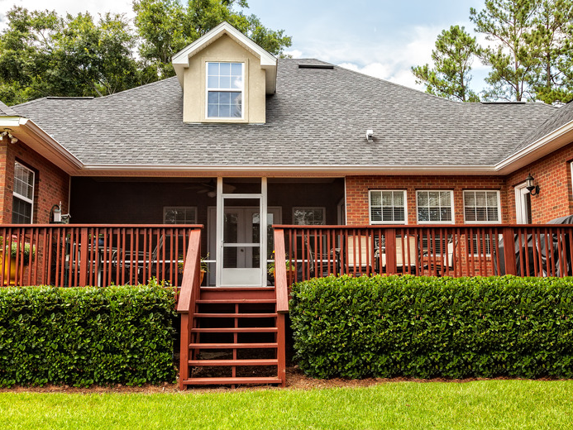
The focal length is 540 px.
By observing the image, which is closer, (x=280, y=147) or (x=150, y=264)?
(x=150, y=264)

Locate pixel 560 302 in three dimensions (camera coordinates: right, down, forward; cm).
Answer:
(328, 104, 656)

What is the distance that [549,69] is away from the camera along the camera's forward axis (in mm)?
24360

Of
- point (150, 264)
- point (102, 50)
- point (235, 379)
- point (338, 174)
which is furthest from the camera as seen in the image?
point (102, 50)

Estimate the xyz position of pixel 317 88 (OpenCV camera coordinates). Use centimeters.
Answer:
(80, -330, 1422)

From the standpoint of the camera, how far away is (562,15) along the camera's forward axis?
2384 cm

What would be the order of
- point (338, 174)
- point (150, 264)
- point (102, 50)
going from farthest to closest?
1. point (102, 50)
2. point (338, 174)
3. point (150, 264)

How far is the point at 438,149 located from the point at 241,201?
4520 mm

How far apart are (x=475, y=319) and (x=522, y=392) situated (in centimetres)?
101

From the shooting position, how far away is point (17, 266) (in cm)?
737

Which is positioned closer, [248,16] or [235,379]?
[235,379]

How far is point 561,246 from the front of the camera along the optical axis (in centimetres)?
763

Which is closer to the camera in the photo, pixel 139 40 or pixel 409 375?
pixel 409 375

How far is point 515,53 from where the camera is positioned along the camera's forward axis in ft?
80.7

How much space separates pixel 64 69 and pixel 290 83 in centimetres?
1316

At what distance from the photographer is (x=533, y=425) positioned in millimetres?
4770

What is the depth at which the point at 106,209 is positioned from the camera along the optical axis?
12.8 m

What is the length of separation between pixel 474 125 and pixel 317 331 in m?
8.23

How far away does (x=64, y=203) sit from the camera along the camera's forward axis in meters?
11.0

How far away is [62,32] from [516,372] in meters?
24.1

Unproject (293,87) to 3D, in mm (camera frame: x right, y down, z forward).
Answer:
(172, -3338, 14217)

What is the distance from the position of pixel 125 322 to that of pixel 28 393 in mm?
1241

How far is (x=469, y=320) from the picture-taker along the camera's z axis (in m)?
6.55
